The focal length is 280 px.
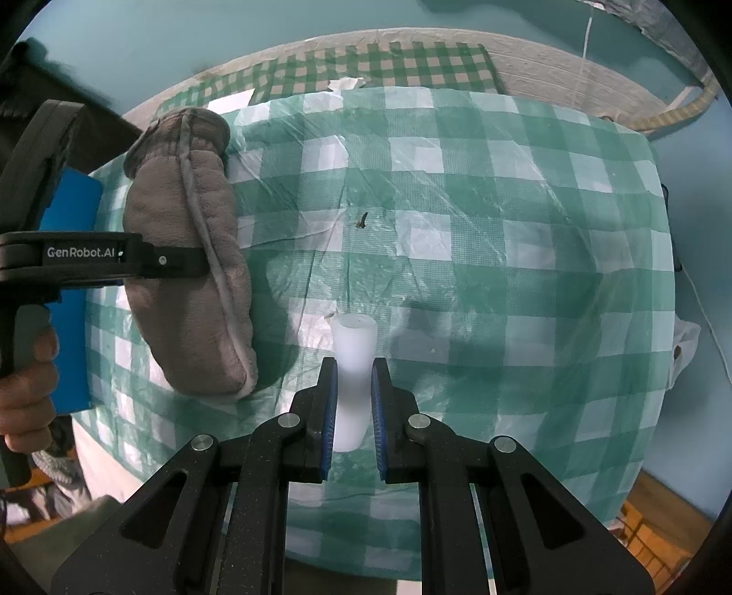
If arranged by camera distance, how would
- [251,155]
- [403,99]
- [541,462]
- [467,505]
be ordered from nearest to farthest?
[467,505] < [541,462] < [403,99] < [251,155]

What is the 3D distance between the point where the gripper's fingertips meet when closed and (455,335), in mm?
63

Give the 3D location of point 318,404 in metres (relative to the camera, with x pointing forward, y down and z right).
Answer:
(0.086, 0.035, -0.012)

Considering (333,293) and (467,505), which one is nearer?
(467,505)

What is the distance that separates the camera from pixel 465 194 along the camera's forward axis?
157 millimetres

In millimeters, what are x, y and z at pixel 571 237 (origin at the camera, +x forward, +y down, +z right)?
(139, -38, 139)

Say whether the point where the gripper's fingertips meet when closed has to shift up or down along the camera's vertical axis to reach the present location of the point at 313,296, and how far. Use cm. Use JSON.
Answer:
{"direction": "up", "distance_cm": 3.7}

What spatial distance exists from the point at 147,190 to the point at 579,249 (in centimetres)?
28.1

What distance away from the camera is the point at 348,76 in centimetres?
54.7

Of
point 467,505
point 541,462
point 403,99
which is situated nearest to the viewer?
point 467,505

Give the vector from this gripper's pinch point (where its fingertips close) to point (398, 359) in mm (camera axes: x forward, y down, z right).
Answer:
(29, -1, 24)

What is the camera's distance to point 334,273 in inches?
6.71

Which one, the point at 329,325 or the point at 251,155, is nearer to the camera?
the point at 329,325

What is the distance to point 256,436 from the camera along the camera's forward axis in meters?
0.068

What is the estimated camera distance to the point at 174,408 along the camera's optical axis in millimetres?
190

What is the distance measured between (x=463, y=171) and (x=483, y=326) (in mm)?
97

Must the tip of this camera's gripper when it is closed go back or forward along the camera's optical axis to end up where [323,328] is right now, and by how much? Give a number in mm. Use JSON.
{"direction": "forward", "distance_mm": 40}

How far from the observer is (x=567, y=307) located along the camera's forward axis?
137 mm

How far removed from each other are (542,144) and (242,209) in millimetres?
224

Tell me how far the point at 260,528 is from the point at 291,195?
0.185m

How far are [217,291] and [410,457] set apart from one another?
14.2 centimetres

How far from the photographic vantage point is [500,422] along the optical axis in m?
0.141

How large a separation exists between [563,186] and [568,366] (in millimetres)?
118

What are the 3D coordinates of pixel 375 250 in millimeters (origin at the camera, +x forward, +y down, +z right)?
(166, -28, 12)

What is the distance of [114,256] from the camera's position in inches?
3.51

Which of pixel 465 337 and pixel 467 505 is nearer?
pixel 467 505

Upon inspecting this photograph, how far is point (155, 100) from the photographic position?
0.689m
